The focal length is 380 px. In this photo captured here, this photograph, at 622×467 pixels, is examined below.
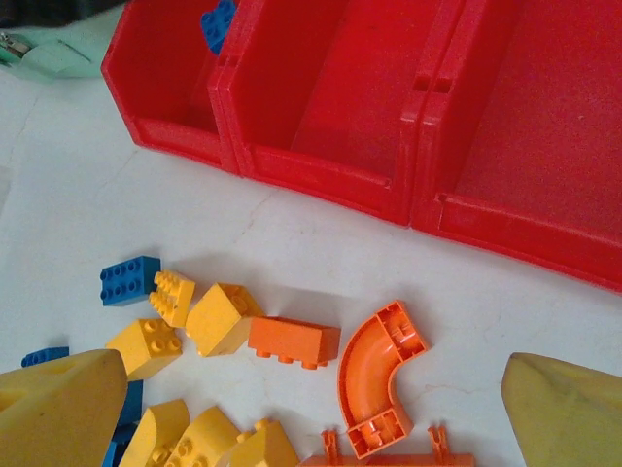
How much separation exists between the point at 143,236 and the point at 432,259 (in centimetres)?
24.5

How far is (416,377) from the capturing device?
0.218 m

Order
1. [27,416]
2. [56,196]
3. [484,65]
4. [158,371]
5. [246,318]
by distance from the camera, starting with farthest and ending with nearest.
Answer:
[56,196]
[158,371]
[246,318]
[484,65]
[27,416]

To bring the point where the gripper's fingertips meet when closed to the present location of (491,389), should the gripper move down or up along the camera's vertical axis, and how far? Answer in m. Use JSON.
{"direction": "down", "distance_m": 0.049}

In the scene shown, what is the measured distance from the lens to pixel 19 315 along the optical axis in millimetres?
390

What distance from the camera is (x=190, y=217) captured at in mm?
315

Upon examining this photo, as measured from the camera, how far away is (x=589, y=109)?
8.03 inches

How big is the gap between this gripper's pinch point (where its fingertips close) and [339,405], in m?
0.144

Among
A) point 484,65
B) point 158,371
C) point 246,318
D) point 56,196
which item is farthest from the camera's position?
point 56,196

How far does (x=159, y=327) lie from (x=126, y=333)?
2.3cm

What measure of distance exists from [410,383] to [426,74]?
165 millimetres

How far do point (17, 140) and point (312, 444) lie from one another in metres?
0.487

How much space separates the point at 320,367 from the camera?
244 mm

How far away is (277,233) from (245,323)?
0.068m

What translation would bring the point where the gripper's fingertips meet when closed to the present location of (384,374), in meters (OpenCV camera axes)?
(0.041, 0.046, 0.121)

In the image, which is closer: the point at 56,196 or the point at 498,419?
the point at 498,419

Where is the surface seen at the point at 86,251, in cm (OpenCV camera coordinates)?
(-21.5, 1.7, 36.5)

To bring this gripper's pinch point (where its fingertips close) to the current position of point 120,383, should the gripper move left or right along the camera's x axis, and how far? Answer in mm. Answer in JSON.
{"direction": "left", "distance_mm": 48}

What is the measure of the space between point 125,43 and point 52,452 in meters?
0.290

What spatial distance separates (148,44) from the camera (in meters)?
0.293

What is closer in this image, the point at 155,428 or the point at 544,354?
the point at 544,354

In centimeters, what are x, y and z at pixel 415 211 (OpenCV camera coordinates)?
(5.4, -1.1, 19.5)

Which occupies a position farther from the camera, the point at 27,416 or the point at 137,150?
the point at 137,150

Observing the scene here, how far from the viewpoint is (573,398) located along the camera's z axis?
0.230 ft

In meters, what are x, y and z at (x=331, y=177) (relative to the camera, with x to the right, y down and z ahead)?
(0.013, -0.032, 0.219)

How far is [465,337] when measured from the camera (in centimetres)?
21.1

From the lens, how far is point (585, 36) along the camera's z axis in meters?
0.212
